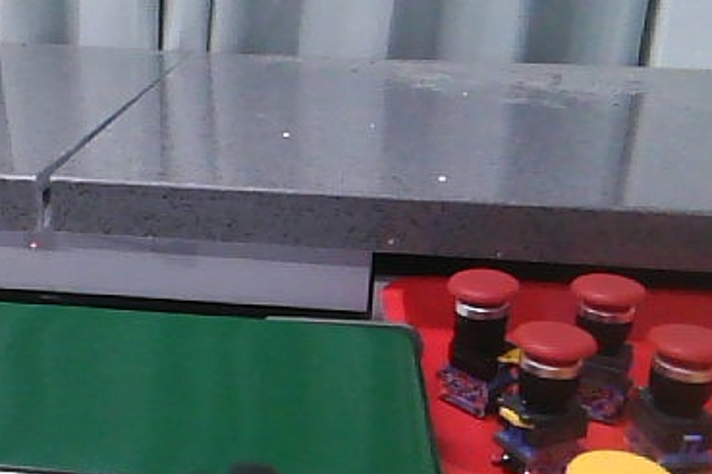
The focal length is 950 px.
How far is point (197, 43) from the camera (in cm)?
126.6
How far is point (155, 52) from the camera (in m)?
1.195
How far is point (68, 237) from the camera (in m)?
0.660
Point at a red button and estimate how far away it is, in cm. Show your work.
Position in the image: (477, 288)
Edges: (448, 288), (518, 288)
Size in the image = 518 - 448 = 70 px
Actual size ≈ 3.6 cm
Depth = focal length × actual size / size in the image = 950 × 3.6 / 70 = 48.9 cm
